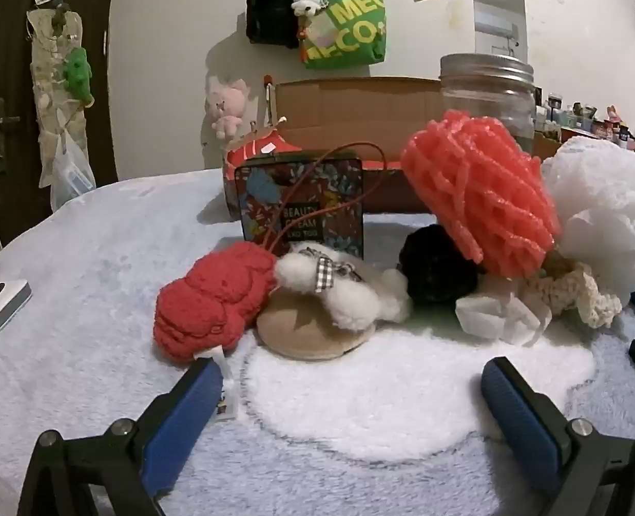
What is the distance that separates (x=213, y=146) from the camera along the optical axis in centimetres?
130.5

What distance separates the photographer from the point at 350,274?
126mm

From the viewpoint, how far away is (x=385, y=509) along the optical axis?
0.063 metres

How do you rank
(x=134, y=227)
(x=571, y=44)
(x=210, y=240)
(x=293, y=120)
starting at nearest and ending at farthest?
(x=210, y=240)
(x=134, y=227)
(x=293, y=120)
(x=571, y=44)

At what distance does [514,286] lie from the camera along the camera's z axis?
0.381ft

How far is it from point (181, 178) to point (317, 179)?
15.67 inches

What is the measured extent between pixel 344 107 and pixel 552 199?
39.7cm

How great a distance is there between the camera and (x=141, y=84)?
1.158 m

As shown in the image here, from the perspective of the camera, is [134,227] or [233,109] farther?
[233,109]

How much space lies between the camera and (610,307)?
9.4 centimetres

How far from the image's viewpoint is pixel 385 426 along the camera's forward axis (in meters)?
0.088

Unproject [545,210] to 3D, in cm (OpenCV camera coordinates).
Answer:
(9.1, -2.0, 10.2)

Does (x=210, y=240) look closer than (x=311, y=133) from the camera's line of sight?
Yes

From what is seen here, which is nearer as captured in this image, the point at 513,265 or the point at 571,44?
the point at 513,265

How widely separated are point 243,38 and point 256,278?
4.492ft

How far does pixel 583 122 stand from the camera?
983 millimetres

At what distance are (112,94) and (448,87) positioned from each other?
1671 mm

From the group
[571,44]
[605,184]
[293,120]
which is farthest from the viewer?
[571,44]

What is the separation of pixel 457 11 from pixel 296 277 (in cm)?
150.9

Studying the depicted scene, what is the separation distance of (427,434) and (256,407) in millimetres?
58

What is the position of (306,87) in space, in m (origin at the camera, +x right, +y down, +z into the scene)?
(-0.023, -0.262, 0.436)

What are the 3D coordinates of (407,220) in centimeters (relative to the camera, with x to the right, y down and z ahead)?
(7.0, -3.0, 24.0)

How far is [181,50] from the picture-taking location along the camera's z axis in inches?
43.08
